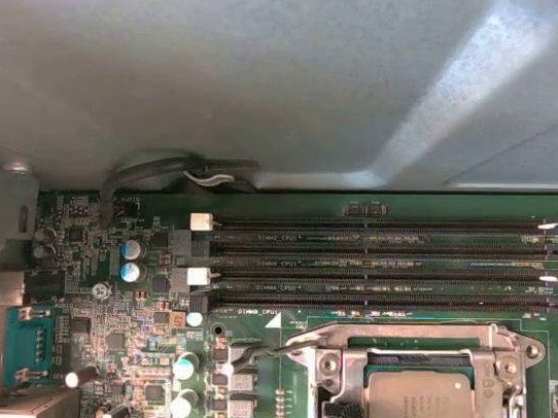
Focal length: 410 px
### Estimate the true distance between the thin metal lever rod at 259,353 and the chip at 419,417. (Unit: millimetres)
65

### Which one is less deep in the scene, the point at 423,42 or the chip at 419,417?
point at 423,42

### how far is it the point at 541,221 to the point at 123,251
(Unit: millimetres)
168

